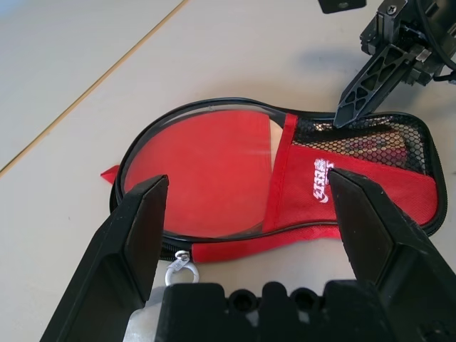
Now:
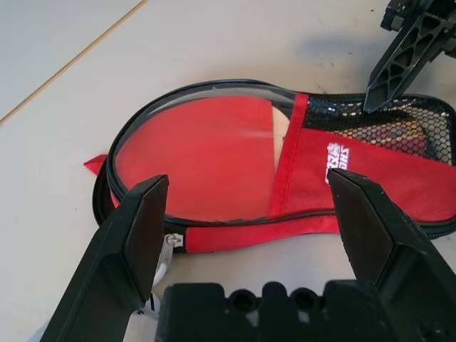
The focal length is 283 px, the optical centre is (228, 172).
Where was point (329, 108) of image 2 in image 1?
moved
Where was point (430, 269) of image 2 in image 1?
on the gripper
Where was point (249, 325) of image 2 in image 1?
on the gripper
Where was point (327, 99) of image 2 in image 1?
moved
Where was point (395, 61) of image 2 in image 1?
moved
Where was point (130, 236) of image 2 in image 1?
on the gripper
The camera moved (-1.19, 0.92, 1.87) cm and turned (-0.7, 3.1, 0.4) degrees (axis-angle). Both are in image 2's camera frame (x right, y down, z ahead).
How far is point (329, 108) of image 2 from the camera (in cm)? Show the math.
Match in image 1: it moved, so can't triangulate
Depth ≈ 25.2 cm
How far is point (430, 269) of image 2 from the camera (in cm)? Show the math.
Match in image 1: it moves with the camera, so can't triangulate
Depth ≈ 6.7 cm
